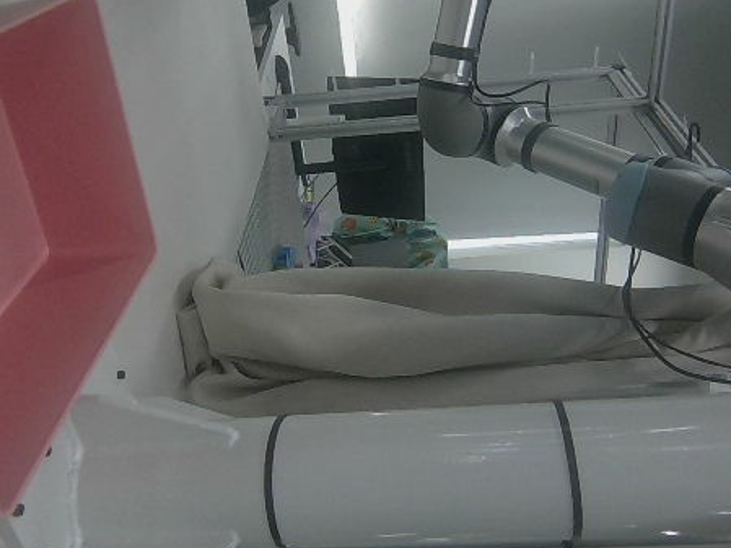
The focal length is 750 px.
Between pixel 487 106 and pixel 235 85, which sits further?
pixel 235 85

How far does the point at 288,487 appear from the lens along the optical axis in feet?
2.182

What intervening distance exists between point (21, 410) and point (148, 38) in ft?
2.132

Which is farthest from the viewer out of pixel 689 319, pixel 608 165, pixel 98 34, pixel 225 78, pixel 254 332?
pixel 225 78

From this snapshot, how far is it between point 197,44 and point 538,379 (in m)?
0.763

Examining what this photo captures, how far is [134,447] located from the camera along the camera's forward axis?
69.4cm

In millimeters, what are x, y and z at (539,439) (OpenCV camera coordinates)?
(150, 143, 661)

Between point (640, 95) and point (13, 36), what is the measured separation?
64.00 inches

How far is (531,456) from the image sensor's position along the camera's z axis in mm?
655

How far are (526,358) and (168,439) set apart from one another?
1.860 feet

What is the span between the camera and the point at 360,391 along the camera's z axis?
3.460 ft

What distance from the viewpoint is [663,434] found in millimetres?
654

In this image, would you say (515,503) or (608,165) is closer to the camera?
(515,503)

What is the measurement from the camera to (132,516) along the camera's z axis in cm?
67.4

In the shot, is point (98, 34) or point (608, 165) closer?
point (98, 34)

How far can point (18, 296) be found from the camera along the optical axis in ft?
2.049

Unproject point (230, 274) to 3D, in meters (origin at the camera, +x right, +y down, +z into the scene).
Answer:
(-0.216, 0.000, 1.194)

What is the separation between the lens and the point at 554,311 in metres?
1.122

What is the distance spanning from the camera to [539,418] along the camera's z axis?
26.71 inches

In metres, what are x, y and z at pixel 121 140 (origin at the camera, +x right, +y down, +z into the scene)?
(-0.208, -0.114, 0.630)

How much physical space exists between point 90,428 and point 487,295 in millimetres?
620

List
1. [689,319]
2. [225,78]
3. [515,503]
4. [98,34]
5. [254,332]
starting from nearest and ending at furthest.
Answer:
[98,34] → [515,503] → [254,332] → [689,319] → [225,78]

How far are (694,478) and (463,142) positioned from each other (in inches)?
31.90
